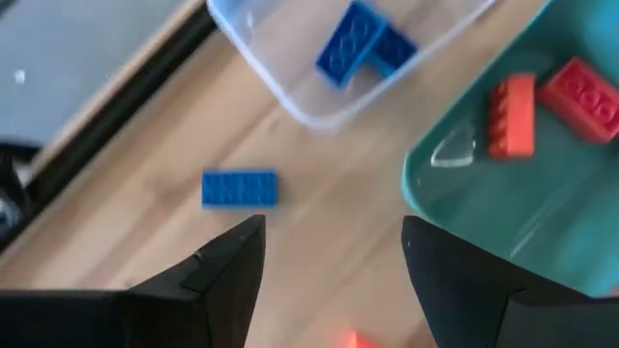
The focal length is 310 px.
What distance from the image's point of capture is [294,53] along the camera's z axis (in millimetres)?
290

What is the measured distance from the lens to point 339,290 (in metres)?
0.274

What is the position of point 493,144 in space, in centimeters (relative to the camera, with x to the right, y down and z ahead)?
(15.2, -2.7, 26.0)

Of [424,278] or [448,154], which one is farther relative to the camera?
[448,154]

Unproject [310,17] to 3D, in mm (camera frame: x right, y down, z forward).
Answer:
(-1, -149, 292)

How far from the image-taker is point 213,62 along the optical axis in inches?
11.63

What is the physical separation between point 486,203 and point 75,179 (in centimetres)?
37.6

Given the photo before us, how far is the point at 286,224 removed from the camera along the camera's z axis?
281mm

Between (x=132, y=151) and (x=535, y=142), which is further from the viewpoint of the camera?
(x=132, y=151)

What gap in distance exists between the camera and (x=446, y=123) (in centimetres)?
26.3

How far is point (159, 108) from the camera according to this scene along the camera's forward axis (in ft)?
0.968

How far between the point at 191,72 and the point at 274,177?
0.132 metres

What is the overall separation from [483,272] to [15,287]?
396mm

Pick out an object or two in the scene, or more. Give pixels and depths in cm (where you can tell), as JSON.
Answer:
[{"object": "teal bin", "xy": [455, 213], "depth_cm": 26.9}, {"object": "clear bin", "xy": [319, 97]}]

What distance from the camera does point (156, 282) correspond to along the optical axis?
2.42 inches

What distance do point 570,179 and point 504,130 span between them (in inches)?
3.21

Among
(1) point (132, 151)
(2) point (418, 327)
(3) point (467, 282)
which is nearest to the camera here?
(3) point (467, 282)

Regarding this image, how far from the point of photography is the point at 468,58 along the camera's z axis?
0.926 ft
